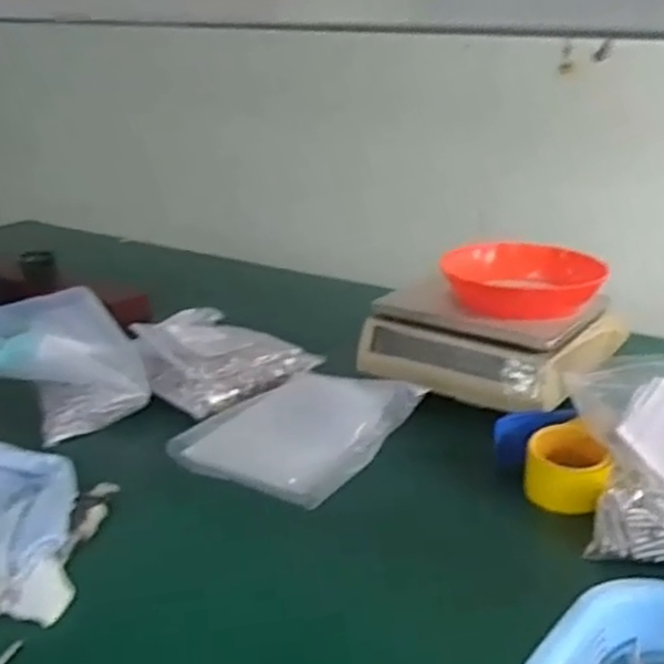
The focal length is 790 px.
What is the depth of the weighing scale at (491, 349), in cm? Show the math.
Endpoints: (363, 323), (615, 352)
True size ≈ 34.0 cm
Apparent size = √((615 − 363)² + (352 − 323)²) = 254 px
Depth = focal length × true size / apparent size = 790 × 34.0 / 254 = 105.7 cm
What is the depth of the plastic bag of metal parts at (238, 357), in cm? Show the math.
Endpoints: (155, 395), (299, 346)
True size ≈ 19.7 cm
Apparent size = √((299 − 155)² + (395 − 346)²) = 152 px
Depth = focal length × true size / apparent size = 790 × 19.7 / 152 = 102.4 cm
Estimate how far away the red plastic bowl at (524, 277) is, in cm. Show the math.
Endpoints: (439, 268), (609, 276)
True size ≈ 22.2 cm
Apparent size = √((609 − 439)² + (276 − 268)²) = 170 px
Depth = focal length × true size / apparent size = 790 × 22.2 / 170 = 103.2 cm
